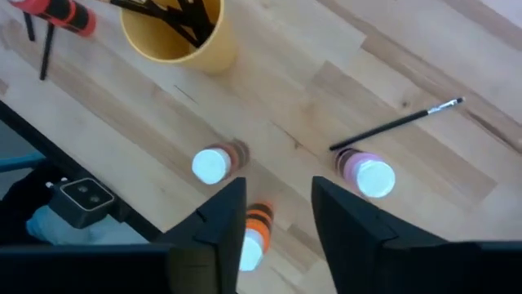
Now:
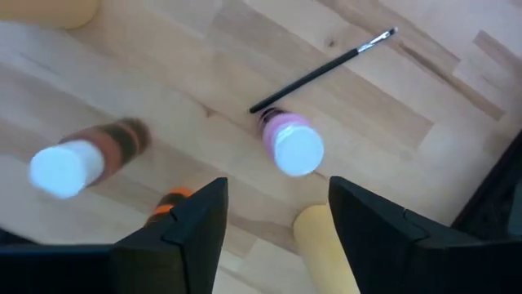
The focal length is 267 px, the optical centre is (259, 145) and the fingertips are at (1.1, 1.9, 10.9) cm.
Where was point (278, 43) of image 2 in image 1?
[360, 100]
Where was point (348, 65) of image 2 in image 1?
[418, 123]
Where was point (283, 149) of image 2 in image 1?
[365, 176]
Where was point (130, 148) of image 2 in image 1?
[241, 161]
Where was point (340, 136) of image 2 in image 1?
[405, 181]
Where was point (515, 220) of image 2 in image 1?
out of view
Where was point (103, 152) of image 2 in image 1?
[232, 159]
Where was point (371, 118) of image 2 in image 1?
[435, 169]
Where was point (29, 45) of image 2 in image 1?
[184, 83]
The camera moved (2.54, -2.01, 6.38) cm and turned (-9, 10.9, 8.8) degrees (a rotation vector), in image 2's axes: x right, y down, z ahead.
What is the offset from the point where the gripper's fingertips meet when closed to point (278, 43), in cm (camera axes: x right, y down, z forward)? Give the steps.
Match in image 1: (360, 100)
Lens distortion: small
Without the rotation = (360, 100) rotated by (9, -10.9, -8.8) degrees = (297, 48)
Disparity in x = 297 - 278 = 19 px
Pixels from centre = 297 - 259 = 38 px
Depth = (focal length · move right - pixels from centre · move ahead) / disparity = (267 · 2.54 - 38 · 6.38) / 19 = (678.18 - 242.44) / 19 = 435.74 / 19 = 22.9 cm
Right of the camera = (x - centre x) · depth / focal length = (278 - 259) · 22.9 / 267 = 1.6 cm
Down from the camera = (y - centre y) · depth / focal length = (43 - 145) · 22.9 / 267 = -8.7 cm
Offset = (right, down, depth) - fingertips = (1.6, -8.7, 22.9) - (1.1, 1.9, 10.9) = (0.5, -10.6, 12.0) cm
Between the fingers? no
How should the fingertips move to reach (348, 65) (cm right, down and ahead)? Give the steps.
Match in image 1: (418, 123)
Lens distortion: small
Without the rotation = (418, 123) rotated by (9, -10.9, -8.8) degrees = (351, 64)
Disparity in x = 351 - 348 = 3 px, too small to triangulate
Estimated depth ≈ 22.9 cm
Right of the camera = (x - centre x) · depth / focal length = (348 - 259) · 22.9 / 267 = 7.6 cm
Down from the camera = (y - centre y) · depth / focal length = (65 - 145) · 22.9 / 267 = -6.9 cm
Offset = (right, down, depth) - fingertips = (7.6, -6.9, 22.9) - (1.1, 1.9, 10.9) = (6.5, -8.8, 12.0) cm
Between the fingers? no
